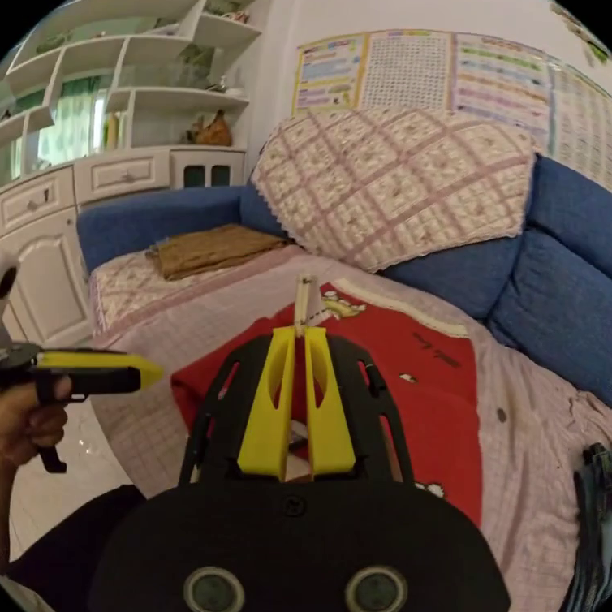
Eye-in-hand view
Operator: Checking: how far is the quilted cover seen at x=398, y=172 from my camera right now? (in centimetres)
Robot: It's 107.9 centimetres away.
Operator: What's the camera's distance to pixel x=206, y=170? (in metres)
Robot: It's about 2.196 metres away.
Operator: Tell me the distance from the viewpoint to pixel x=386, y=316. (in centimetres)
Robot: Around 92.8 centimetres.
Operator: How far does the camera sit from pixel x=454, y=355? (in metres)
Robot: Roughly 0.745 metres.
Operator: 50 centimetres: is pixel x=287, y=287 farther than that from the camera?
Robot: yes
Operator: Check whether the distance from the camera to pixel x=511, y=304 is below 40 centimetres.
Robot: no
